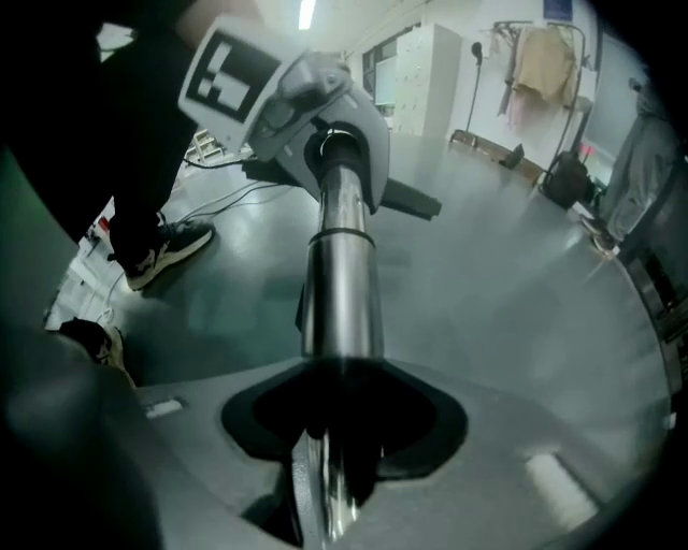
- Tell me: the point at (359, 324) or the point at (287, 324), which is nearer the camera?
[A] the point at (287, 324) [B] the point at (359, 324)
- [B]
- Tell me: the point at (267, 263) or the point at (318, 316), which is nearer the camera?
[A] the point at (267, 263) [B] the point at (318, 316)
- [B]
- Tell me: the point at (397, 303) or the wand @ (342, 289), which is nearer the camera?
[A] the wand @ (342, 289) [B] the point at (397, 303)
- [A]
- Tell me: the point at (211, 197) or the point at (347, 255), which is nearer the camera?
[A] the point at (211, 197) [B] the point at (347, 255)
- [B]
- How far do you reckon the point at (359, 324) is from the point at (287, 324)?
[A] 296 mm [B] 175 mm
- [B]
